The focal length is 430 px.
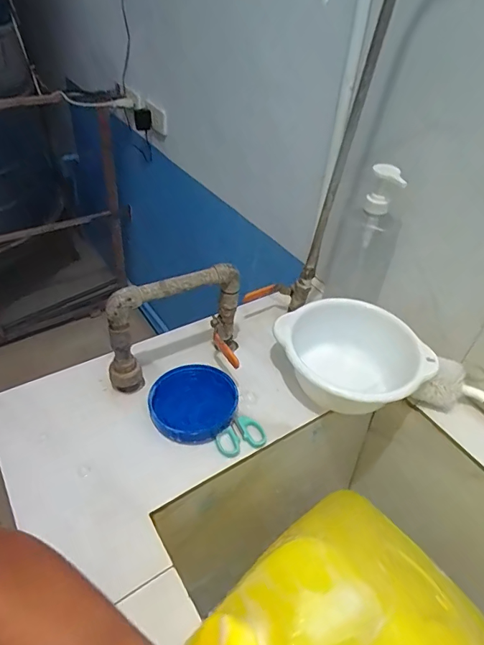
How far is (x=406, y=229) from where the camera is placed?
68.5cm

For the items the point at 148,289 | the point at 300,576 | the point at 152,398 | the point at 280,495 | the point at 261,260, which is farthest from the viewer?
the point at 261,260

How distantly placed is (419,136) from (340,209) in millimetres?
167

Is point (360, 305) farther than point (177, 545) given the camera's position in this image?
Yes

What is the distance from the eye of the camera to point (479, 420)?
63.1 cm

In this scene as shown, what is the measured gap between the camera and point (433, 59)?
59.1cm

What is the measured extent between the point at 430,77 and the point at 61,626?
733 mm

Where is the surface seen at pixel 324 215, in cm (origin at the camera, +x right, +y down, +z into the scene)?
(12.2, -15.9, 63.5)

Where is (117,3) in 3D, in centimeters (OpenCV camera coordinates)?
(-38.9, -99.4, 134.1)

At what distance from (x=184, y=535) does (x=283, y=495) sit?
0.170 m

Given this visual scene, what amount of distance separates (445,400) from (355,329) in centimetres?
17.0

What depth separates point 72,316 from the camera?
1.874 meters

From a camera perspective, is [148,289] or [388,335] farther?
[388,335]

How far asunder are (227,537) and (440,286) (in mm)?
501

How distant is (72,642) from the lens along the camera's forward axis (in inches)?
10.08

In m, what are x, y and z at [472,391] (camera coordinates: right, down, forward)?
(0.342, 0.102, 0.638)

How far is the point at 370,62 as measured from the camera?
0.509m

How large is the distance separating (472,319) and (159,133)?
3.737ft

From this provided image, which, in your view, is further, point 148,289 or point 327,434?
point 327,434

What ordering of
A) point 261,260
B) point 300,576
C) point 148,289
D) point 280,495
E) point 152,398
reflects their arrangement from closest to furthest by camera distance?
point 300,576 < point 148,289 < point 152,398 < point 280,495 < point 261,260

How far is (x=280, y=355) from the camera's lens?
70.2 cm

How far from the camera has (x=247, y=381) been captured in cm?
67.8

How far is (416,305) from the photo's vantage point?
69.6 centimetres
